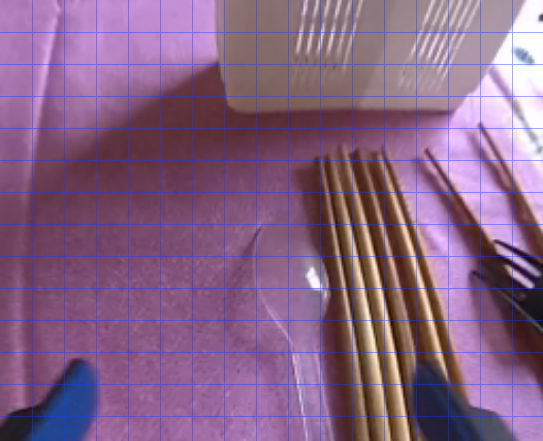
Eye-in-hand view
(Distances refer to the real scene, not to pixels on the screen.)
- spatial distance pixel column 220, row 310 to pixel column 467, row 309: 0.102 metres.
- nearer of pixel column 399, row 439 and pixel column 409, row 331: Pixel column 399, row 439.
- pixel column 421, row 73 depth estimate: 0.203 metres.
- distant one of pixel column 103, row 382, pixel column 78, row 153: Pixel column 78, row 153.
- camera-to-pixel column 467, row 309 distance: 0.175 metres.
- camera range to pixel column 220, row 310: 0.166 metres.
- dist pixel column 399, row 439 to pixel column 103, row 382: 0.109 metres.
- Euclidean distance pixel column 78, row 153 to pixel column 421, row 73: 0.167 metres.
